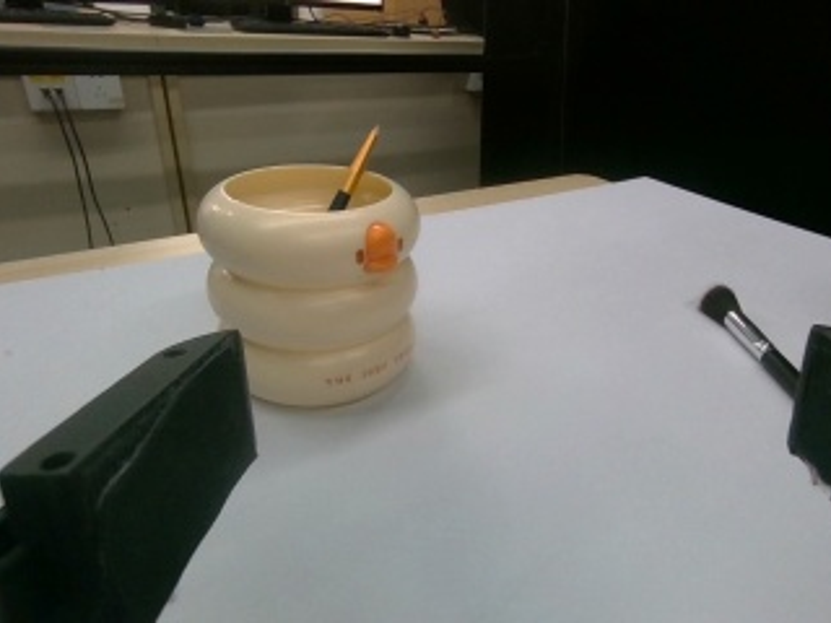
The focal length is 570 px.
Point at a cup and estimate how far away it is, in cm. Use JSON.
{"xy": [310, 281], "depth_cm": 23.9}
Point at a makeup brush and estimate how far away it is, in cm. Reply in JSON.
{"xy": [718, 305], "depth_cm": 38.6}
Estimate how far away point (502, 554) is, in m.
0.212
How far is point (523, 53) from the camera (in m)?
1.395
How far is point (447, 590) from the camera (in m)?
0.198
